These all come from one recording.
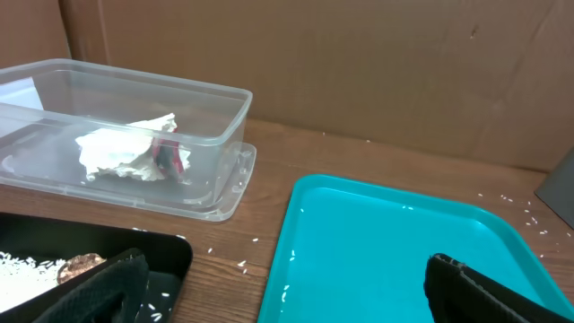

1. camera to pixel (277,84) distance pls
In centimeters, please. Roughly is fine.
Approx. 58 centimeters
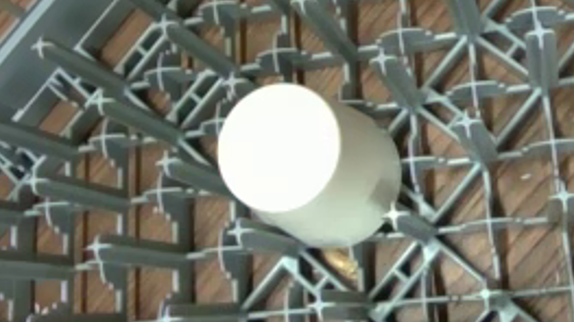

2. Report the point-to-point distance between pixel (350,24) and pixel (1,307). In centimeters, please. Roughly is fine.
Approx. 28 centimeters
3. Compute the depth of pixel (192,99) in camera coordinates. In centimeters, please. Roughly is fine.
Approx. 45 centimeters
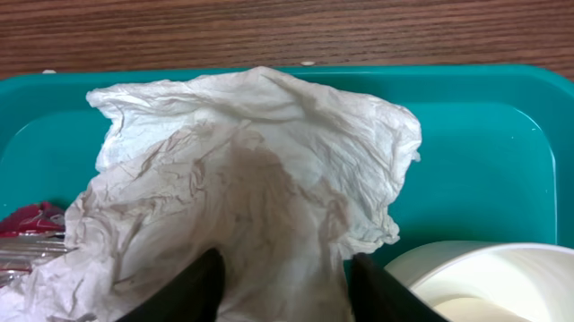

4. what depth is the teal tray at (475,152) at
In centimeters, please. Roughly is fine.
Approx. 14 centimeters
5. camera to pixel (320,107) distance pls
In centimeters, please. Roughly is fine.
Approx. 11 centimeters
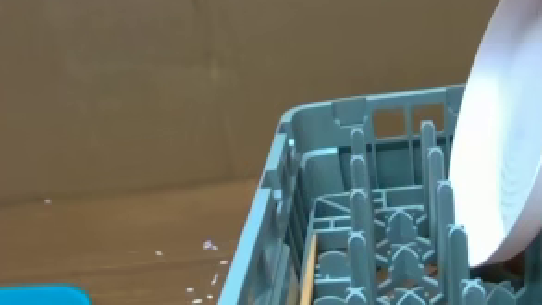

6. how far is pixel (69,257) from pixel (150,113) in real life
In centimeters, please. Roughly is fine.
Approx. 17 centimeters
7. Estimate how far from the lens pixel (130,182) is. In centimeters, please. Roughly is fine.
Approx. 67 centimeters
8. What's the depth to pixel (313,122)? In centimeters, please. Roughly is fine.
Approx. 51 centimeters
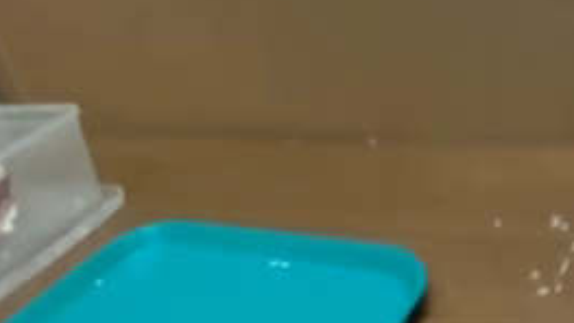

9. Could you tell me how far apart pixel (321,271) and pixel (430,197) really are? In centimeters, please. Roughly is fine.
Approx. 13 centimeters
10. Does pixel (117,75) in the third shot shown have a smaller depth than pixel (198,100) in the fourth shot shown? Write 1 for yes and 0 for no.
1
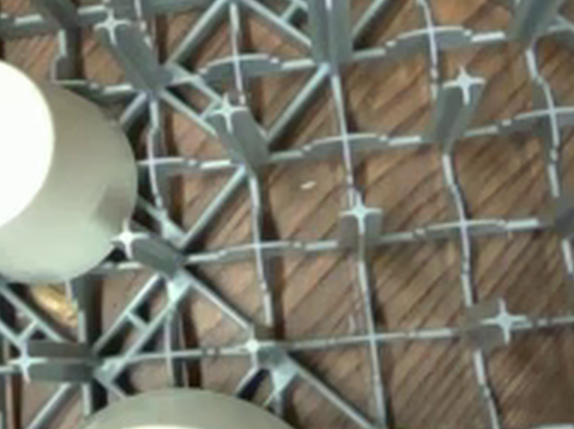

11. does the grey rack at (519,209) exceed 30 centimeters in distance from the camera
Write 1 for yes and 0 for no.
1
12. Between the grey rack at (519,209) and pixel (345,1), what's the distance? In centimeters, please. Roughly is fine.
Approx. 11 centimeters
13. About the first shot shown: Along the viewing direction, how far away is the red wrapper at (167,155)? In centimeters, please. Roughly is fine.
Approx. 31 centimeters
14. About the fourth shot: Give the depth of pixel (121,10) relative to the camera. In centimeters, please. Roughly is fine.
Approx. 60 centimeters
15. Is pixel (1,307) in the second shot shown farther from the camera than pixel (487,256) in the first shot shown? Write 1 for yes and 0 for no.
1
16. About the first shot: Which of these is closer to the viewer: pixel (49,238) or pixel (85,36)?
Pixel (49,238)
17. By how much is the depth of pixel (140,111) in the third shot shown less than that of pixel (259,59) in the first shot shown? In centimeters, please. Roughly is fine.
44 centimeters
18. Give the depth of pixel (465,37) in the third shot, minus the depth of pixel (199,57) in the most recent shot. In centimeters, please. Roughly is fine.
-26 centimeters
